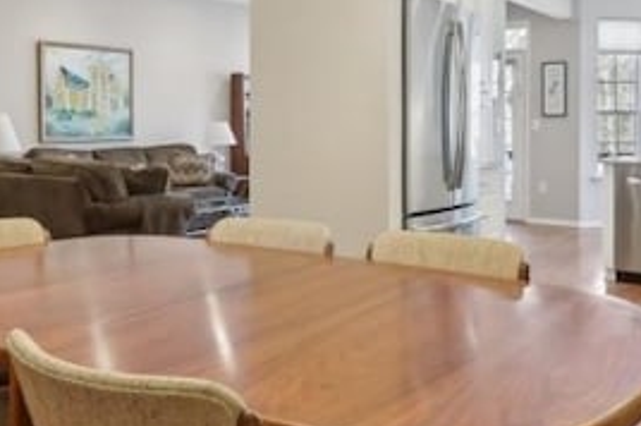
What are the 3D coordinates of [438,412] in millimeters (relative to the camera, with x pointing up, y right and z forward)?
(-269, 161, 1051)

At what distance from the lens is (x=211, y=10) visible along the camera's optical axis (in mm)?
8804

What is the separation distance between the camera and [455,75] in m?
4.17

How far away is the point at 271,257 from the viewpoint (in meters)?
2.18

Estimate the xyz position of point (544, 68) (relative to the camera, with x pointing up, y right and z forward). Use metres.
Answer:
(1.64, 2.50, 8.27)

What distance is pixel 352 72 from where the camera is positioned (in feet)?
11.6

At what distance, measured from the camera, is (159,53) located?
816cm

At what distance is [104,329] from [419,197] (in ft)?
8.48

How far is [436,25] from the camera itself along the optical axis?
154 inches

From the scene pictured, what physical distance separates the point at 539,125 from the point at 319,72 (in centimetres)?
532

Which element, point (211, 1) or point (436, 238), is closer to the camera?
point (436, 238)

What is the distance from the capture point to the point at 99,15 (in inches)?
295

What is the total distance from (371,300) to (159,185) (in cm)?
422

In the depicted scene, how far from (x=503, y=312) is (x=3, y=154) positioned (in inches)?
213

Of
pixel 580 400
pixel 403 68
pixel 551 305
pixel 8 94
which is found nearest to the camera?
pixel 580 400

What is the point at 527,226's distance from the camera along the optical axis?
8.29m

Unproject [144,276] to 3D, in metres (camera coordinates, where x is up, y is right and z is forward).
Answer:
(-0.16, -0.45, 1.91)

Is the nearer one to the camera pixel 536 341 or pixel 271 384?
pixel 271 384

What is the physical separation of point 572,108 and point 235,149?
3.93 metres

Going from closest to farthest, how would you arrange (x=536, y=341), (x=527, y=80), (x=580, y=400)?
(x=580, y=400) < (x=536, y=341) < (x=527, y=80)

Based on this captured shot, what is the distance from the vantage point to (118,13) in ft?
25.2

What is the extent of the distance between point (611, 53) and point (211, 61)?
4591 millimetres
